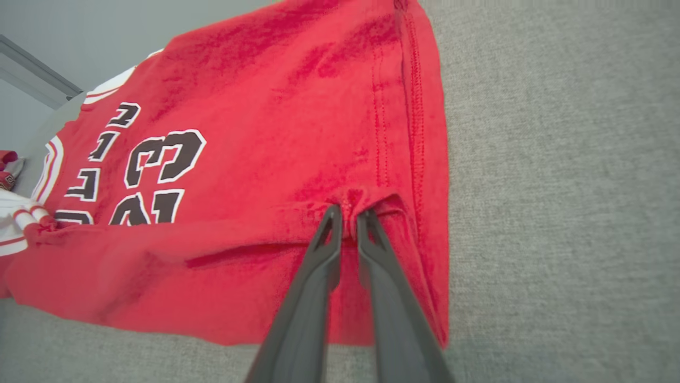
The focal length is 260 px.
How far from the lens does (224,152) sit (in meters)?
0.168

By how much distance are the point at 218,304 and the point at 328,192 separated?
0.250 ft

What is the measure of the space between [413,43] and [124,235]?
21.4 cm

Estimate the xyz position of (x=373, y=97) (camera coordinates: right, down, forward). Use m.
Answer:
(0.019, -0.052, 0.147)

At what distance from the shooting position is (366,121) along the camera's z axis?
5.62 inches

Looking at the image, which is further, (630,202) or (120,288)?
(120,288)

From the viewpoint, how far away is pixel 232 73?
0.665 ft

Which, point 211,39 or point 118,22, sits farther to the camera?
point 118,22

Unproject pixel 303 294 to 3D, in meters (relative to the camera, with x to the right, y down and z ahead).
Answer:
(-0.009, 0.026, 0.066)

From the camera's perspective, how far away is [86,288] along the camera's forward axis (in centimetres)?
15.7

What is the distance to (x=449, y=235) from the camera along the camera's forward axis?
0.364 feet

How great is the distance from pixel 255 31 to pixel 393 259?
19.8 cm

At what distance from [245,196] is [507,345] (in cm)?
13.8

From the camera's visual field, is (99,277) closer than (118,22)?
Yes

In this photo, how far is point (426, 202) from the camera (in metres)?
0.117

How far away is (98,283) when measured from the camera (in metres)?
0.152

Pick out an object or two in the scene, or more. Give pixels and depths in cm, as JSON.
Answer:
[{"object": "hem", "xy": [414, 133], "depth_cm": 13.4}]

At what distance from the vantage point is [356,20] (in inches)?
6.49
